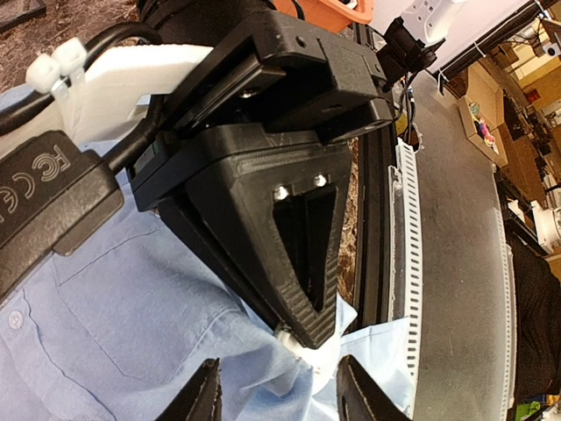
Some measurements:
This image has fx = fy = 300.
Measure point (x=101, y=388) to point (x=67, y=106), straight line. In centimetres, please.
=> about 19.3 centimetres
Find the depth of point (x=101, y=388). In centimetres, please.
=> about 16.0 centimetres
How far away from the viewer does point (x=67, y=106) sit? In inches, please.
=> about 2.2 inches
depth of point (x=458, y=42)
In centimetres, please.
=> about 56.8 centimetres
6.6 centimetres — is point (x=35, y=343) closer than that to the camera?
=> no
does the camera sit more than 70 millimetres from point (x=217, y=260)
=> yes
